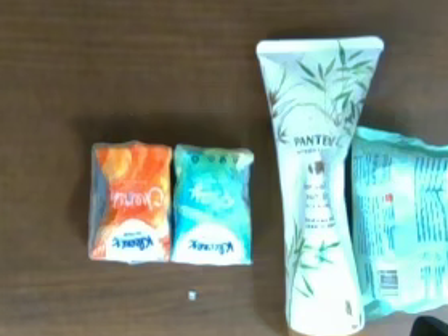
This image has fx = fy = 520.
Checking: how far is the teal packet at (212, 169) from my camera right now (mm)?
325
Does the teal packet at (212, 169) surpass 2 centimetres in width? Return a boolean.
true
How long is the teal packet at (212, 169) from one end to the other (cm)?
7.3
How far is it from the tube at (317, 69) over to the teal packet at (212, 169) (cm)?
8.9
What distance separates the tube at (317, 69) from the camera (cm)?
32.2
